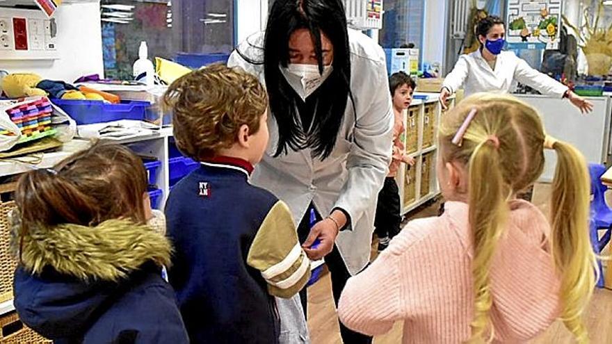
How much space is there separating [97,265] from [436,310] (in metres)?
0.57

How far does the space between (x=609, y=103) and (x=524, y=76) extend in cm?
185

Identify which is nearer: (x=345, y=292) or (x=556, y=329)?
(x=345, y=292)

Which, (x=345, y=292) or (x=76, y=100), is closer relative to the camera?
(x=345, y=292)

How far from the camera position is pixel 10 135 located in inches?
65.7

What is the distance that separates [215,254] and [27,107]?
36.1 inches

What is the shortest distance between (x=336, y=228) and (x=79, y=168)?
29.7 inches

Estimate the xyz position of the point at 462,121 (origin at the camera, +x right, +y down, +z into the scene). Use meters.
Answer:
(0.27, -0.09, 1.08)

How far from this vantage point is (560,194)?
44.4 inches

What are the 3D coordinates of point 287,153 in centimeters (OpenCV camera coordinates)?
(-5, -5, 170)

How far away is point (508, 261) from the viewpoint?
42.3 inches

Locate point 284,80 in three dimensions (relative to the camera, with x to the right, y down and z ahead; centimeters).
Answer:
(-6, -24, 163)

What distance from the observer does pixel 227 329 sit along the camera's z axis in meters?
1.18

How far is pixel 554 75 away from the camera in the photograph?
5.80 m

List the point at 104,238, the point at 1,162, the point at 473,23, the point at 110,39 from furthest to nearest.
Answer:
1. the point at 473,23
2. the point at 110,39
3. the point at 1,162
4. the point at 104,238

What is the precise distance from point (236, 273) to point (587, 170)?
2.15 feet

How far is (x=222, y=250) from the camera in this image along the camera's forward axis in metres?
1.14

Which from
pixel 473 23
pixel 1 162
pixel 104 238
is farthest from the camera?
pixel 473 23

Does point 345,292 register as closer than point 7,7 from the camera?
Yes

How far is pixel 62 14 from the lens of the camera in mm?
2285

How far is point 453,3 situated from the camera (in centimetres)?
568

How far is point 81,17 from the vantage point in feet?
7.76

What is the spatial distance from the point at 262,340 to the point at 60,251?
0.42 metres
